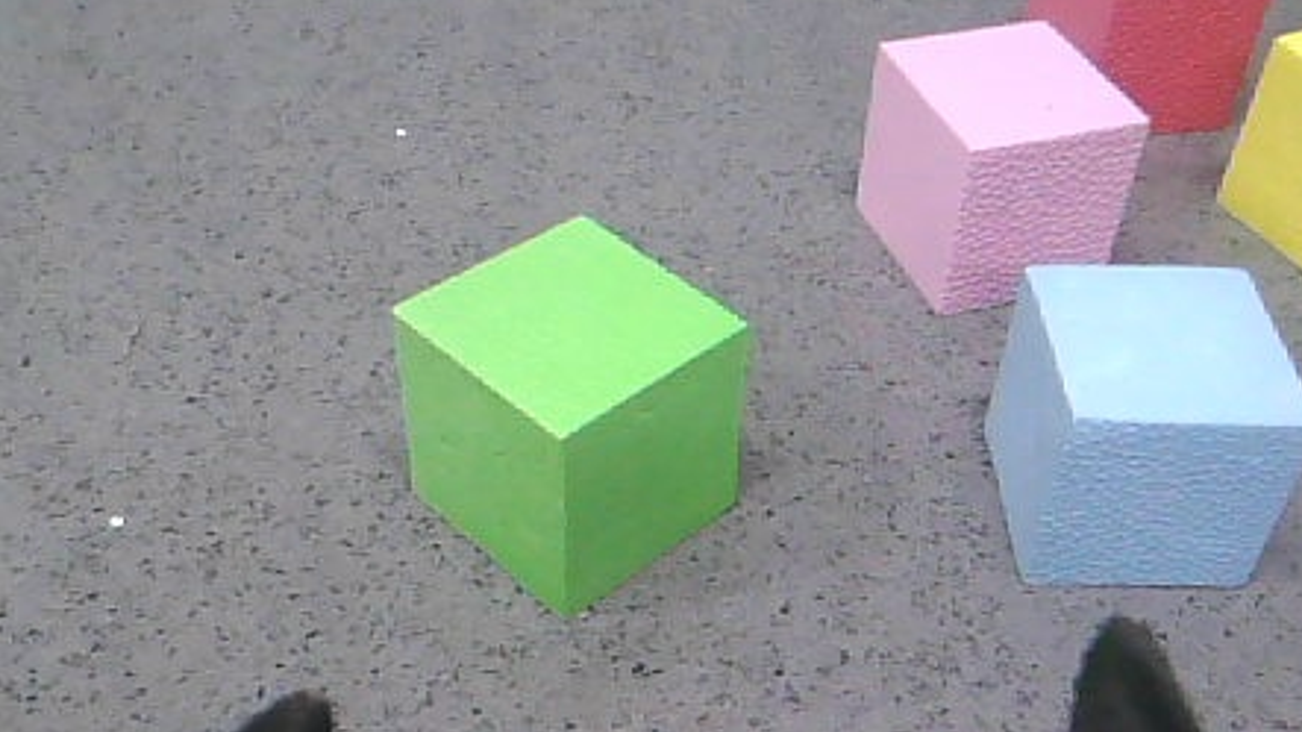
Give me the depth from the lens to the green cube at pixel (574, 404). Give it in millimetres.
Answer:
From where the picture was taken, the green cube at pixel (574, 404) is about 316 mm away.
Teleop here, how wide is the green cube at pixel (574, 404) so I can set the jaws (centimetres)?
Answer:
To grasp the green cube at pixel (574, 404), the gripper must open about 9.2 cm.
